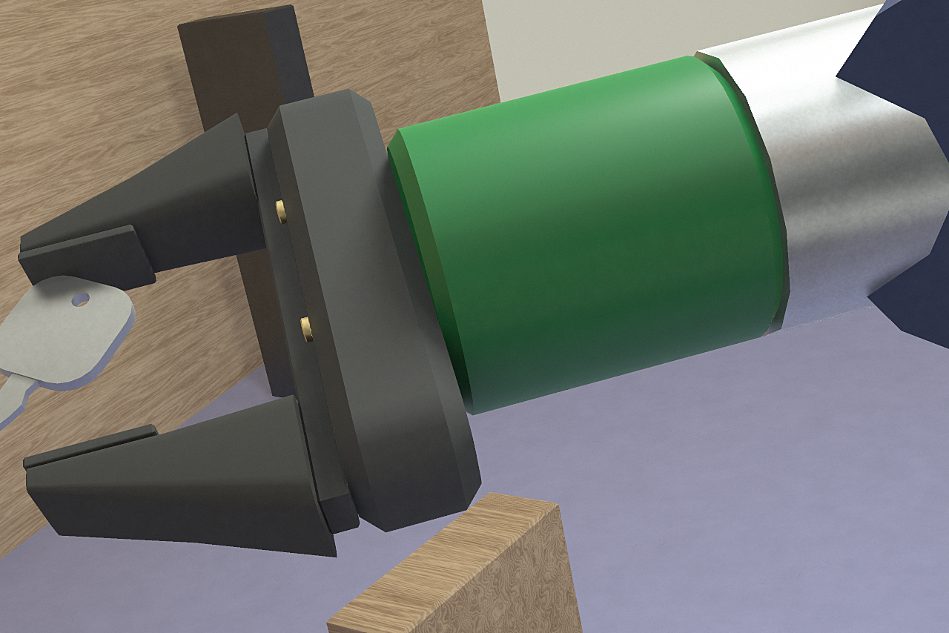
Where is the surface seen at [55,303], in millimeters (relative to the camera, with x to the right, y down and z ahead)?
(-91, -3, 279)

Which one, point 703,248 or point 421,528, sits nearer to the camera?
point 703,248

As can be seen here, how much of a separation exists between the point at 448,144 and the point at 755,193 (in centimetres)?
6.1

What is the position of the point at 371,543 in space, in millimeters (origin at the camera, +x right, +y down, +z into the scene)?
(-189, 418, 2356)

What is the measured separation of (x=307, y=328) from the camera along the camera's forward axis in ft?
0.818

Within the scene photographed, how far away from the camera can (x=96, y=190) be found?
2.909 meters

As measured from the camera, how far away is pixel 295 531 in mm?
237

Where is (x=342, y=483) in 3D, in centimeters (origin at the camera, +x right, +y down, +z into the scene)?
(-2.4, 3.1, 23.6)

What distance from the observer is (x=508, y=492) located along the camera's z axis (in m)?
2.449

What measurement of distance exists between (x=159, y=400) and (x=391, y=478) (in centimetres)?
294.5

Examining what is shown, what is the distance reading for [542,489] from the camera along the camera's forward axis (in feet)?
7.982

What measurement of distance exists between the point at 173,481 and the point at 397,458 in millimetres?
42

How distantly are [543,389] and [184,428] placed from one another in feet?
0.238

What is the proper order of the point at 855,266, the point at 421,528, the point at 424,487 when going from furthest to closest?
the point at 421,528, the point at 855,266, the point at 424,487

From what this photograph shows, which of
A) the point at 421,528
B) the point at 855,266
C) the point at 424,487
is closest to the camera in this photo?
the point at 424,487

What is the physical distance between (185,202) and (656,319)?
0.107 m

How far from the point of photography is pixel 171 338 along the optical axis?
123.25 inches

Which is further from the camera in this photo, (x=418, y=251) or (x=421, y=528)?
(x=421, y=528)

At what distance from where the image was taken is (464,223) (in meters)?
0.244

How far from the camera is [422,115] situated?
4417 millimetres

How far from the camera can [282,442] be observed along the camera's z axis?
23.5cm

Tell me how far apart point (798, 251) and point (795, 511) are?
2.009 m
